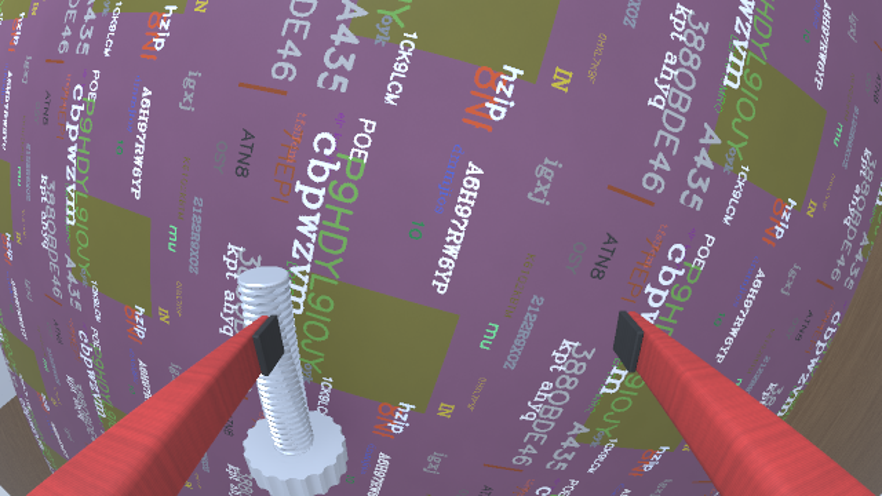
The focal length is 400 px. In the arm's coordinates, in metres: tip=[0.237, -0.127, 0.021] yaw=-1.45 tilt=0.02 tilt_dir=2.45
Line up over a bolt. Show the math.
Bolt: at (284, 404)
Going straight down, the gripper lands at: (449, 284)
Error right in the picture ≈ -0.065 m
Error up in the picture ≈ -0.039 m
Picture right, in the arm's axes = (cos(yaw), sin(yaw)) = (cos(-1.45), sin(-1.45)) = (0.121, -0.993)
Picture up, in the arm's axes = (-sin(yaw), cos(yaw)) = (0.993, 0.121)
Move = error right × picture right + error up × picture up = -0.065 × (0.121, -0.993) + (-0.039) × (0.993, 0.121) = (-0.047, 0.060) m
New position = tip + move = (0.237, -0.127) + (-0.047, 0.060) = (0.190, -0.067) m
Distance to move = √((-0.047)² + 0.060²) = 0.076 m
Lined up to begin with (within 0.02 m)? 0.076 ≥ 0.02, so no
